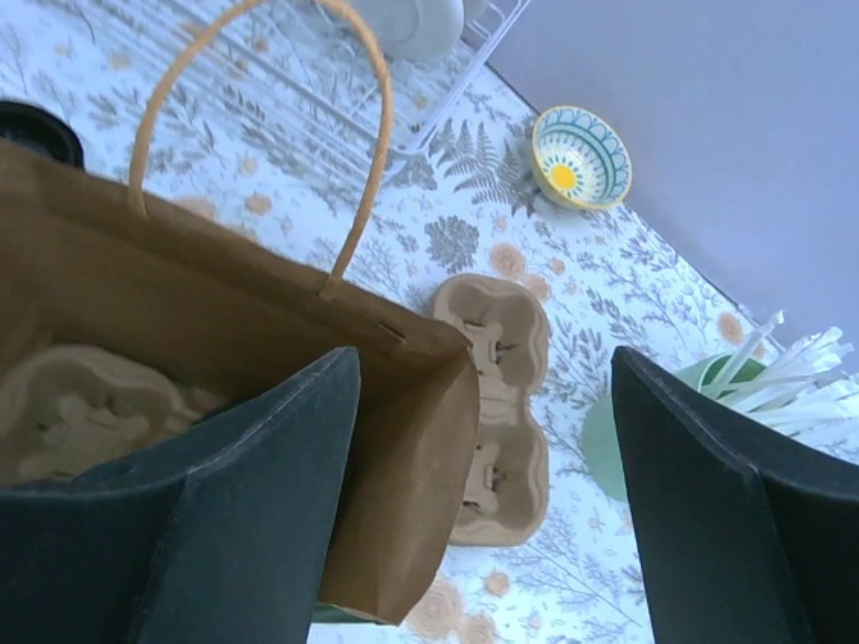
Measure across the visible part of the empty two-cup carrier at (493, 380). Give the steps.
Physical size ~ 21.3 cm
Edge pixels: (484, 276), (509, 545)
Size in pixels = sqrt((509 - 484)**2 + (545 - 276)**2) = 270 px
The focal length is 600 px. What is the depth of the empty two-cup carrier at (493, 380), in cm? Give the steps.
Depth = focal length * physical size / size in pixels = 600 * 21.3 / 270 = 47.3 cm
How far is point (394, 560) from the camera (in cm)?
22.9
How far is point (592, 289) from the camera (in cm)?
63.5
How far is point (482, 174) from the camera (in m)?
0.630
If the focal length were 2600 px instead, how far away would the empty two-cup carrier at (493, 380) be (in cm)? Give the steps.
Depth = focal length * physical size / size in pixels = 2600 * 21.3 / 270 = 205.1 cm
